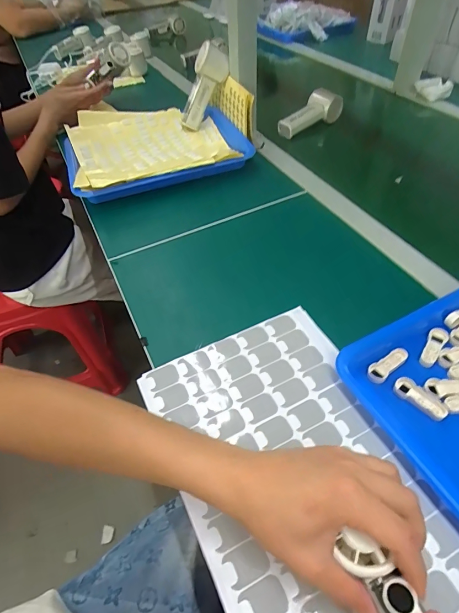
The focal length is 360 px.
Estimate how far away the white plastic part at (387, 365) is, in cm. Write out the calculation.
Opposite edges: (370, 379), (404, 349)
Real size ≈ 4.9 cm
Size in the image = √((404 − 370)² + (379 − 349)²) = 45 px
Depth = focal length × real size ÷ size in the image = 360 × 4.9 ÷ 45 = 39.2 cm
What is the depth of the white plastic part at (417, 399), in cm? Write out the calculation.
Opposite edges: (395, 381), (446, 417)
Real size ≈ 6.2 cm
Size in the image = √((446 − 395)² + (417 − 381)²) = 62 px
Depth = focal length × real size ÷ size in the image = 360 × 6.2 ÷ 62 = 36.0 cm
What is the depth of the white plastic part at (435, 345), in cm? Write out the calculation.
Opposite edges: (443, 328), (422, 365)
Real size ≈ 4.7 cm
Size in the image = √((443 − 422)² + (365 − 328)²) = 43 px
Depth = focal length × real size ÷ size in the image = 360 × 4.7 ÷ 43 = 39.3 cm
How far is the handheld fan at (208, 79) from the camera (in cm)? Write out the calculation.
Opposite edges: (213, 43), (191, 131)
Real size ≈ 19.1 cm
Size in the image = √((213 − 191)² + (131 − 43)²) = 91 px
Depth = focal length × real size ÷ size in the image = 360 × 19.1 ÷ 91 = 75.6 cm
